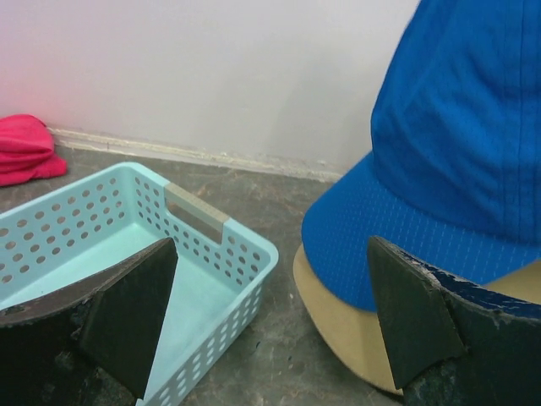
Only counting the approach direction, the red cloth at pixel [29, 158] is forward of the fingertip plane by 23.1 cm.
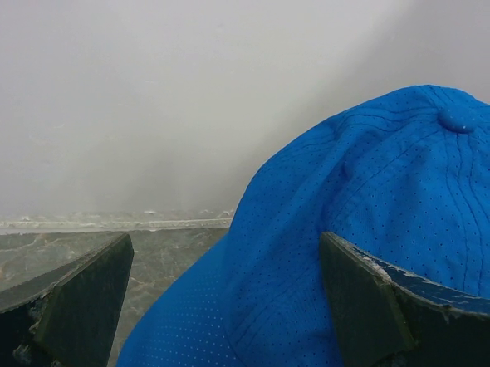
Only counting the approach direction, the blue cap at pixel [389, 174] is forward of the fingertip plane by 2.4 cm.
